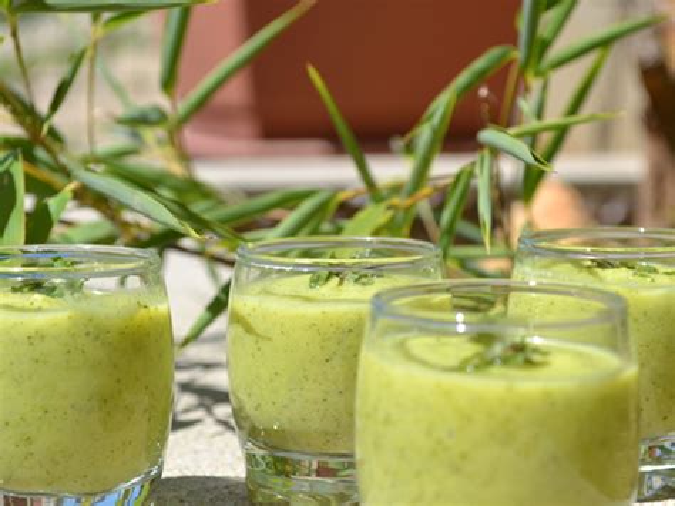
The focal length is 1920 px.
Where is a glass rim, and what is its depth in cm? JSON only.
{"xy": [504, 285], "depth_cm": 48.6}
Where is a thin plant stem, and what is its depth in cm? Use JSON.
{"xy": [91, 81], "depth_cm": 68.2}
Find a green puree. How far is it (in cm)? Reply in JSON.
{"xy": [298, 359], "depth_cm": 52.9}
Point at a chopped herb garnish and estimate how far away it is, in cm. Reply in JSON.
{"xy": [503, 352], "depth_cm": 45.4}
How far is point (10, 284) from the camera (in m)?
0.517
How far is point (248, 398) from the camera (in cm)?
54.3
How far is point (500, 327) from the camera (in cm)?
45.4
